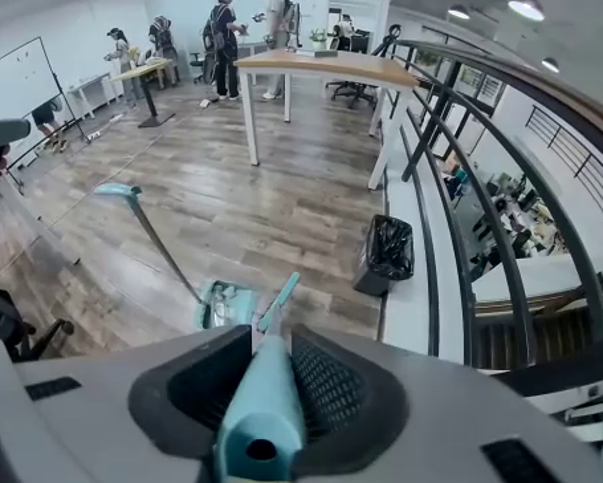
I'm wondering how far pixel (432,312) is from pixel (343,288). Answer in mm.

409

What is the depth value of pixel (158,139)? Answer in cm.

166.9

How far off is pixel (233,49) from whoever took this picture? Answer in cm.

189.2

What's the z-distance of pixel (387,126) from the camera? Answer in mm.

1920

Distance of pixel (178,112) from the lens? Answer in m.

2.111

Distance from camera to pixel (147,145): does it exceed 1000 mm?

Yes

